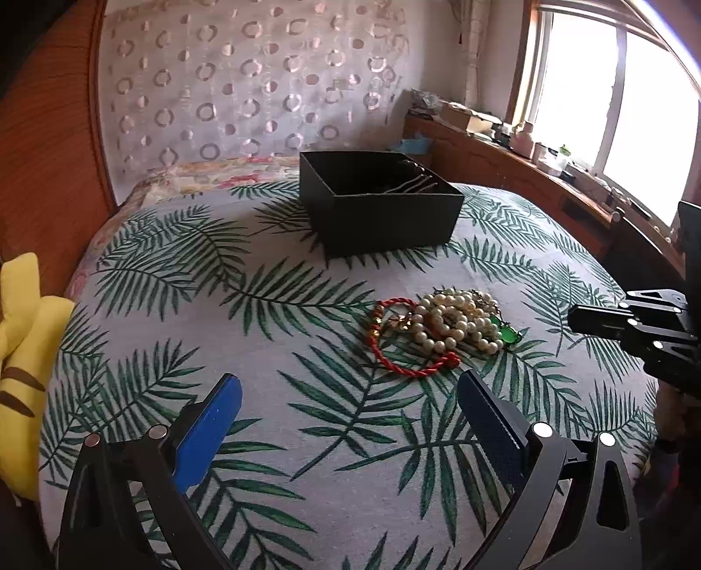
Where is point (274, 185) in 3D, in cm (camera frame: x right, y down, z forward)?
(-9.9, -14.9, 32.4)

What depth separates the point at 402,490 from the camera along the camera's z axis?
10.6 centimetres

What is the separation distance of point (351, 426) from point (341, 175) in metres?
0.262

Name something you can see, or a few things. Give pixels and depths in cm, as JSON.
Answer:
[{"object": "black box", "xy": [381, 206], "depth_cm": 19.9}, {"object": "leaf-print bedspread", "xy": [281, 307], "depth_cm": 18.0}]

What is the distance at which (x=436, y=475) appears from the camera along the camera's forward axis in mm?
111

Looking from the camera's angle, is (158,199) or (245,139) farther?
(245,139)

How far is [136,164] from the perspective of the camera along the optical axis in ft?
4.451

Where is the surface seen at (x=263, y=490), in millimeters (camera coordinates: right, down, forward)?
(-41, 91, 99)

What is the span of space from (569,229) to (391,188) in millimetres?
1230

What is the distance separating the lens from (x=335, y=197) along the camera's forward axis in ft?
0.594

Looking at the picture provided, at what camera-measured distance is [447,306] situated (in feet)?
0.598

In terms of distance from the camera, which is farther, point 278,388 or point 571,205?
point 571,205

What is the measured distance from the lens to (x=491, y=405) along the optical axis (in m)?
0.080

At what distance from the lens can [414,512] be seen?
97 mm

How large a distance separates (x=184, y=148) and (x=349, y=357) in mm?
2128

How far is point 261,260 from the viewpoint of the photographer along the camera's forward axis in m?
0.213

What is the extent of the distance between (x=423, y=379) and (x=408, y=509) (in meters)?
0.078

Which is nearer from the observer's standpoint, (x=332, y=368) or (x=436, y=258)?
(x=332, y=368)
